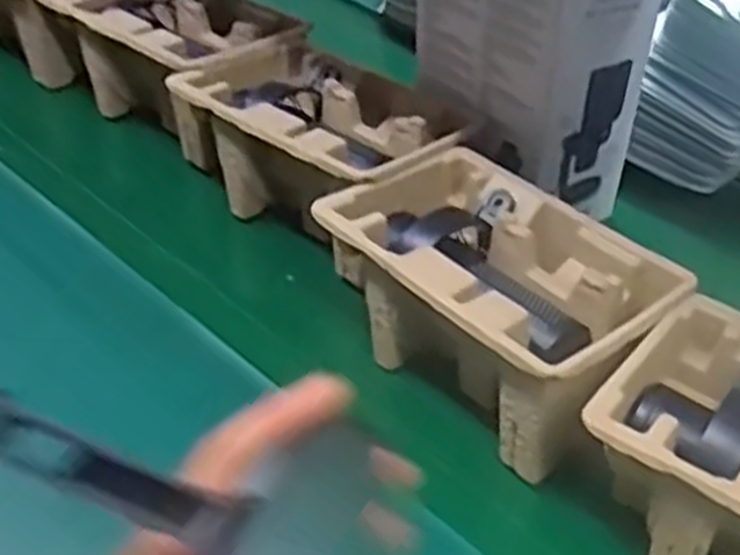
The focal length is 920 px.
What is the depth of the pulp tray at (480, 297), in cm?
64.0
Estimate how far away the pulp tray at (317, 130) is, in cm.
77.6
